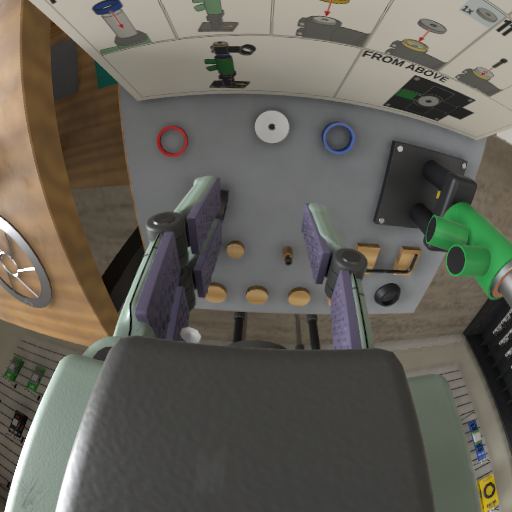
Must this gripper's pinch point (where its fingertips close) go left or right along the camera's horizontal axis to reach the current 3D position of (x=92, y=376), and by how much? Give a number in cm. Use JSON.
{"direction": "left", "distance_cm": 3.3}

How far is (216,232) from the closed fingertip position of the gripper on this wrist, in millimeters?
25

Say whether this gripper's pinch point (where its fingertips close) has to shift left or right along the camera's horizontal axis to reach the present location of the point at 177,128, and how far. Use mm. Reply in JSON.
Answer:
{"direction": "left", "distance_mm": 89}

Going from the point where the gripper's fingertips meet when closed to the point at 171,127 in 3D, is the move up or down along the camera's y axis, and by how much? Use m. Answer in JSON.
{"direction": "up", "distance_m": 0.129}

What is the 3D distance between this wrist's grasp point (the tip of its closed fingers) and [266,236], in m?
0.205

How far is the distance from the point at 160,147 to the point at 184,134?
33 millimetres

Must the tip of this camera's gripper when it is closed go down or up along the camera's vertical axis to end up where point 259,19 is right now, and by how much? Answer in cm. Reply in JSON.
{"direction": "up", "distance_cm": 13.9}

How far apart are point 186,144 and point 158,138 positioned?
3.5cm

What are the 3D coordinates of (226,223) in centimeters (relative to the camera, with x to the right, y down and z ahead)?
(-3.8, -4.2, 32.7)

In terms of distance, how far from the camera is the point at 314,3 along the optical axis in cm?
9.6

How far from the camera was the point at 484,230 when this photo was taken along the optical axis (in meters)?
0.160

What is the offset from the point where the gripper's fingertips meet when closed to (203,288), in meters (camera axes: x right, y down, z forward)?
(-0.027, 0.029, -0.015)

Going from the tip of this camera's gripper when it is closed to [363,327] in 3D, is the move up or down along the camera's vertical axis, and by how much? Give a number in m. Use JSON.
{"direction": "down", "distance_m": 0.035}

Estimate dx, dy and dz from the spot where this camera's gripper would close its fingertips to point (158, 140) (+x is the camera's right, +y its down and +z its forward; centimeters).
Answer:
(-11.4, -11.8, 12.6)

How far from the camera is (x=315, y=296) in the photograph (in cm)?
40.0

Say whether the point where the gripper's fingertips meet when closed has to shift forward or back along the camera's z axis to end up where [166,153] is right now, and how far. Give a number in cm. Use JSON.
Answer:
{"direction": "forward", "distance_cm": 13.6}

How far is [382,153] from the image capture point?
0.260 m

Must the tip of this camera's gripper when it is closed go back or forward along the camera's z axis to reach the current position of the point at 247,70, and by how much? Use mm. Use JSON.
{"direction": "forward", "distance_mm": 50}

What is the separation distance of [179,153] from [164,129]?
3.4 centimetres

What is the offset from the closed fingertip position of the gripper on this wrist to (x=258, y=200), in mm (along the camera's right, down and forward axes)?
(0, -54, 174)
